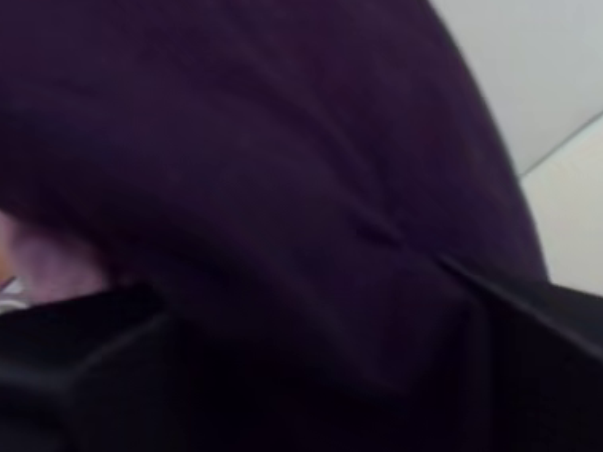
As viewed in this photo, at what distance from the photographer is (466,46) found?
18.07 inches

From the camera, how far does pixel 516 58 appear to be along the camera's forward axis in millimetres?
475

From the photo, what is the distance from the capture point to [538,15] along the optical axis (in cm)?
43.7

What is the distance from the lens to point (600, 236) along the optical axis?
0.755m

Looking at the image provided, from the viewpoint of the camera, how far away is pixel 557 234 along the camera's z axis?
2.378 feet
